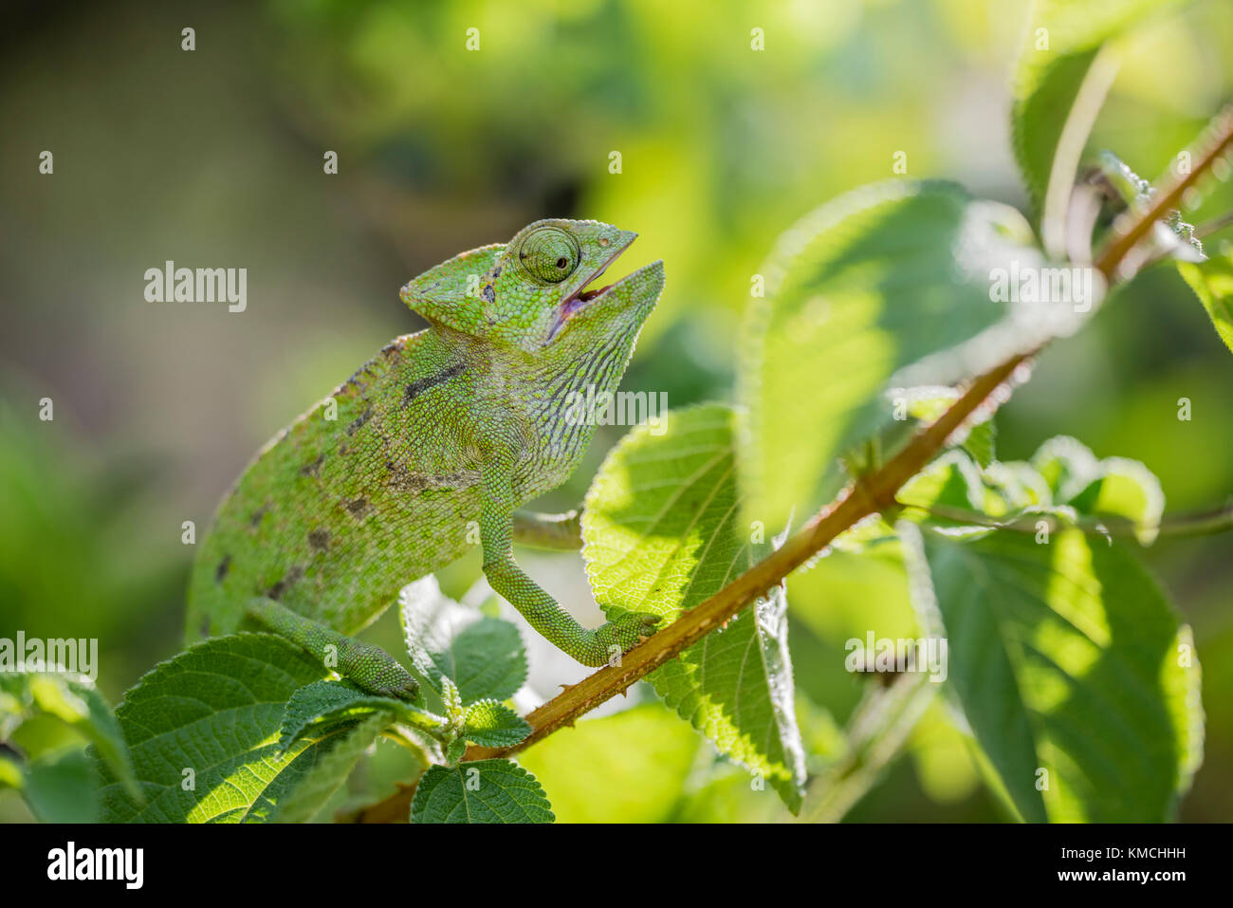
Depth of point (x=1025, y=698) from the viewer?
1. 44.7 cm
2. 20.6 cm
2
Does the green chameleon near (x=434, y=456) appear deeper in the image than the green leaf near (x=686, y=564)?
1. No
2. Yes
2
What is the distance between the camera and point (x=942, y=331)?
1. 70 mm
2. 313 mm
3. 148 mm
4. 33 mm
3
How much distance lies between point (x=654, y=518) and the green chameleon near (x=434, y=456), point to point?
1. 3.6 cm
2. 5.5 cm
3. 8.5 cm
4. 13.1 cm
2
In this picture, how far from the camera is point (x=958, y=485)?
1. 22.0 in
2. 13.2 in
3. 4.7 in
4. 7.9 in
4
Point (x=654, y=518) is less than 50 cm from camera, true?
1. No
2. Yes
2
